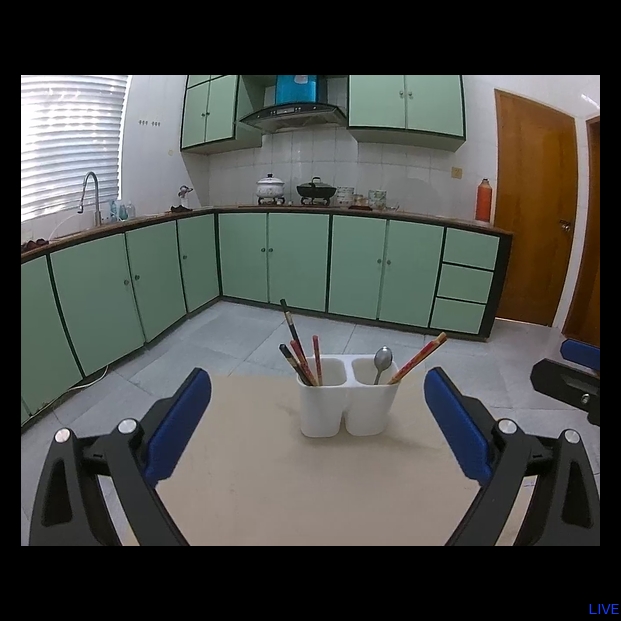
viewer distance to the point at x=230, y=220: 1936 millimetres
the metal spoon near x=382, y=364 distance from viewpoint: 413 millimetres
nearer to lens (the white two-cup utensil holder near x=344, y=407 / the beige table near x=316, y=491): the beige table
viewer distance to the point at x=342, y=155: 1963 millimetres
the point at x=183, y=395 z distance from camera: 95 millimetres
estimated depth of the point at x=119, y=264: 1185 millimetres
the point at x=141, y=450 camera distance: 66 millimetres
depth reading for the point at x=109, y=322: 1181 millimetres
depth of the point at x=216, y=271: 2127 millimetres
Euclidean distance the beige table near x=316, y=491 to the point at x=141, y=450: 333 millimetres
